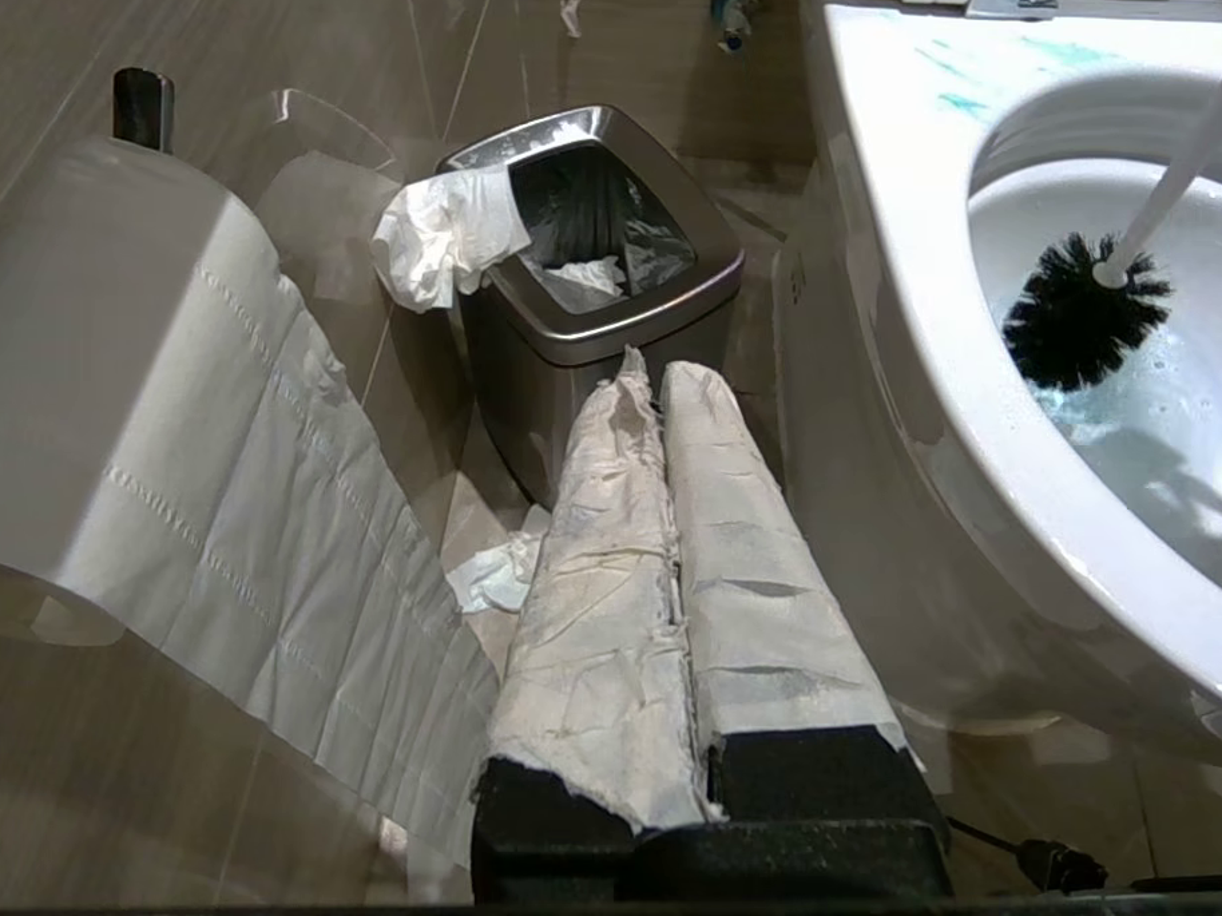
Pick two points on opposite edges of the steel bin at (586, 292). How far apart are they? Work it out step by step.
Physical size ≈ 22.2 cm
Edges: (466, 341), (736, 233)
Size in pixels = √((736 - 466)² + (341 - 233)²) = 291 px
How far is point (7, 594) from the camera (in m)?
0.163
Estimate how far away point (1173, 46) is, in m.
0.550
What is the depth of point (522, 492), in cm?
85.9
